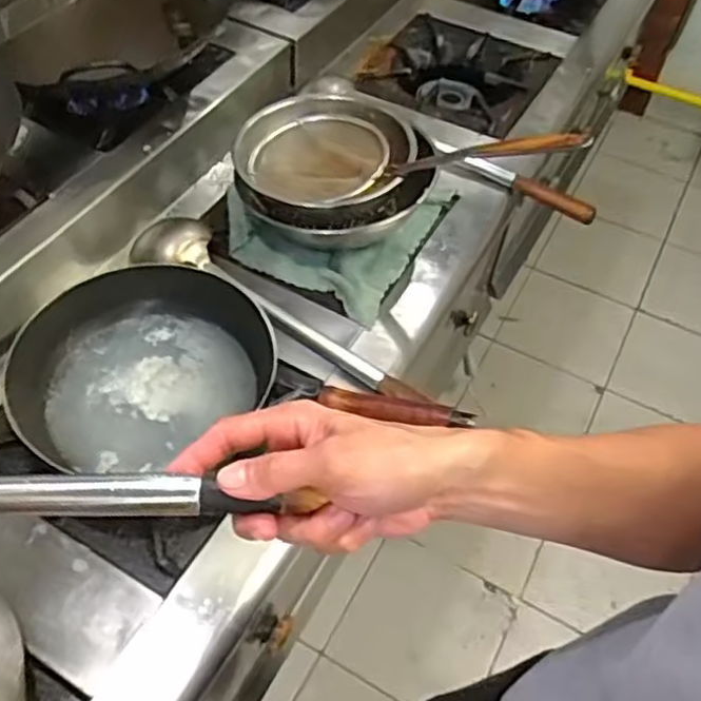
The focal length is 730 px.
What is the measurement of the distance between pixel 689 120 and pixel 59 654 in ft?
8.51

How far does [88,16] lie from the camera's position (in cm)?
123.4

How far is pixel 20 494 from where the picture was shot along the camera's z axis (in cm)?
39.9

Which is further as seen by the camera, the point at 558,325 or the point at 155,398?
the point at 558,325

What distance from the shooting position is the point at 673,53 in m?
2.28

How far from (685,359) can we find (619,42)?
0.88 m

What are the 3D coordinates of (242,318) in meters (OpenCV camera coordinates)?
(-0.123, -0.037, 0.834)

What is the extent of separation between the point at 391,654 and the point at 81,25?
1.31 metres

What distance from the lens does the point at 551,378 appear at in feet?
6.19

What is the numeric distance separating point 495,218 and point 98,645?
2.620 feet

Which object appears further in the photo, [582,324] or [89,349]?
[582,324]

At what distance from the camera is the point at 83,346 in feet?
2.82

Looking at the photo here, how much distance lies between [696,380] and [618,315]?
0.879ft

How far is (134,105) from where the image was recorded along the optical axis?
3.358ft

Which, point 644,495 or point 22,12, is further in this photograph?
point 22,12

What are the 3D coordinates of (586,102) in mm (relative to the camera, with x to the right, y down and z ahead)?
(468, -493, 1451)

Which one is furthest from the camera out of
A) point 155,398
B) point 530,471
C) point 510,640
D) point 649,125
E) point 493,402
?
point 649,125

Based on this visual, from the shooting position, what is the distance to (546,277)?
212.1 centimetres

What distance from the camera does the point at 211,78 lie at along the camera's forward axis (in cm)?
112.1

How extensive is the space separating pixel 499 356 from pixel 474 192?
0.84 meters

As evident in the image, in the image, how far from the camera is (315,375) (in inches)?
35.70

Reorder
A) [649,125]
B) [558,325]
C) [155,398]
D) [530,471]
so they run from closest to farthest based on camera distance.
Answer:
[530,471]
[155,398]
[558,325]
[649,125]

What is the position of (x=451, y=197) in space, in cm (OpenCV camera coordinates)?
(15.3, -23.3, 111.1)
